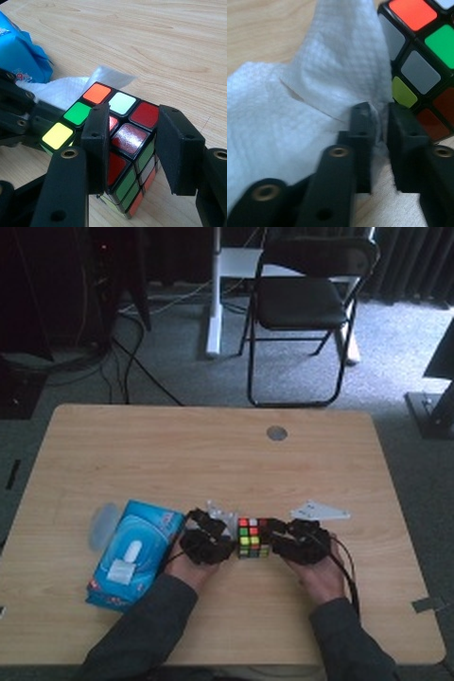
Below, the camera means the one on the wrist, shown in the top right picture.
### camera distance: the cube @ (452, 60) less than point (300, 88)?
Yes

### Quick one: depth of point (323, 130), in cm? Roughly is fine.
9 cm

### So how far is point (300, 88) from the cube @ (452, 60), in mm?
66 mm

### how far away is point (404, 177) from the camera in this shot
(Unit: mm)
67 mm

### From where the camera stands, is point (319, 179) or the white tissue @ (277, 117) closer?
Point (319, 179)

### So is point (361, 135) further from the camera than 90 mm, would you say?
No

